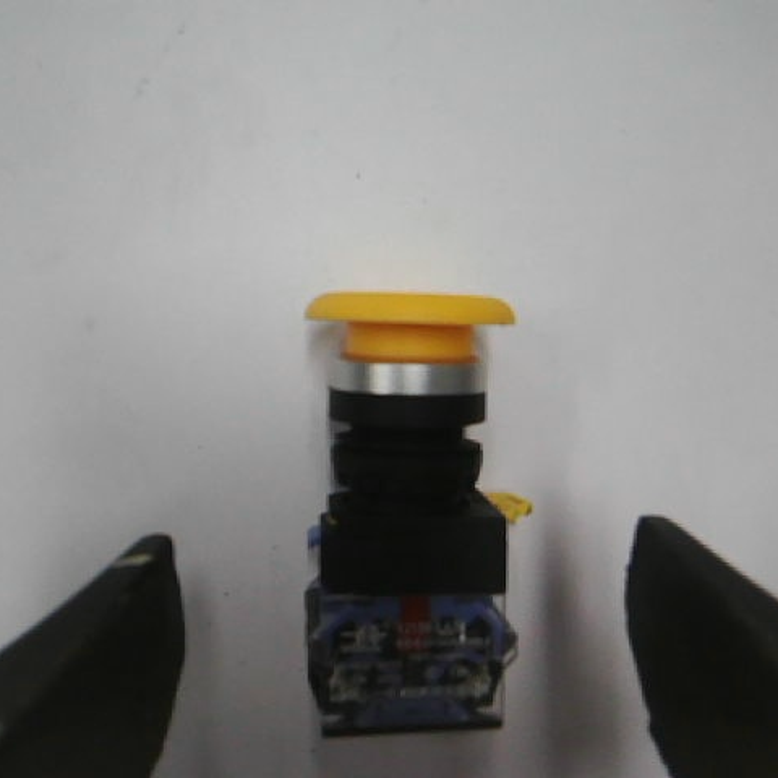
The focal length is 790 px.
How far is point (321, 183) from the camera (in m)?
0.154
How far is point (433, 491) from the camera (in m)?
0.130
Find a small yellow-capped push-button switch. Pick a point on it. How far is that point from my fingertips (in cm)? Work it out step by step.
Where the fingertips would meet: at (416, 587), depth: about 11.7 cm
Small yellow-capped push-button switch: at (393, 324), depth: about 12.9 cm
Ahead = object depth - fingertip depth = 12.9 - 11.7 = 1.2 cm
Right of the fingertips: about -0.4 cm
Down from the fingertips: about -3.9 cm
Straight-line distance = sqrt(ahead^2 + right^2 + down^2) = sqrt(1.2^2 + (-0.4)^2 + (-3.9)^2) = 4.1 cm
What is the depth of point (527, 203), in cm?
15.9
